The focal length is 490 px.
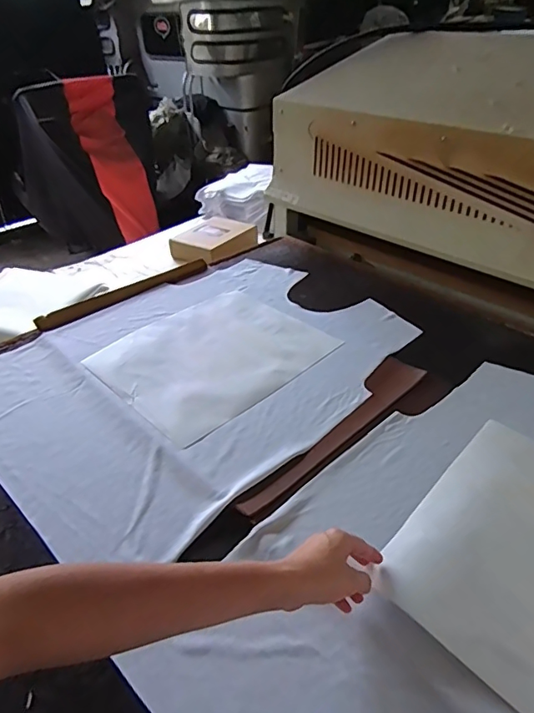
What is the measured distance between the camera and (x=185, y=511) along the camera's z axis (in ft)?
2.026

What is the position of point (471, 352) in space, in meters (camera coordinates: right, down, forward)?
(0.409, -0.008, 0.979)

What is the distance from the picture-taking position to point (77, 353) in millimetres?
876

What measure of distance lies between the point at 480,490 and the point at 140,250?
1573 mm

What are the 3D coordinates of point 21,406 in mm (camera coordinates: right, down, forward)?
(-390, 79, 777)

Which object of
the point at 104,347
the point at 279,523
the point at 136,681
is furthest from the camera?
the point at 104,347

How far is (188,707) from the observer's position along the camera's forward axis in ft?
1.467

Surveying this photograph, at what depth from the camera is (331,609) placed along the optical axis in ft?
1.691

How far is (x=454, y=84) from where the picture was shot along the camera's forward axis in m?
0.963

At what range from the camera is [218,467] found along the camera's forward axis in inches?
26.19

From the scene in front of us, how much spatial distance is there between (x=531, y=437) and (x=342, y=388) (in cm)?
28.4

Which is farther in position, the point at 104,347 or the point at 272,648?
the point at 104,347

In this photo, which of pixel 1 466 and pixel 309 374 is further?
pixel 309 374

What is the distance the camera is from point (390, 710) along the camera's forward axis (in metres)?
0.440

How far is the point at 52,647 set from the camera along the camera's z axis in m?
0.328

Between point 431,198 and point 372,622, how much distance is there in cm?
85.3

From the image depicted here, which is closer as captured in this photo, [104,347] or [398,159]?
[104,347]

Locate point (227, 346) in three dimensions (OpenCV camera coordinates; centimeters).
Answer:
(-7.3, -1.8, 90.0)

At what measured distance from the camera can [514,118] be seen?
3.098 feet

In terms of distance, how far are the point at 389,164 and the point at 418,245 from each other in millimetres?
190

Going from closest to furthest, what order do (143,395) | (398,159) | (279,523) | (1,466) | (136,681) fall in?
(136,681)
(279,523)
(1,466)
(143,395)
(398,159)

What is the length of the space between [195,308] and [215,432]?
1.196 feet

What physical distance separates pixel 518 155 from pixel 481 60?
0.914ft
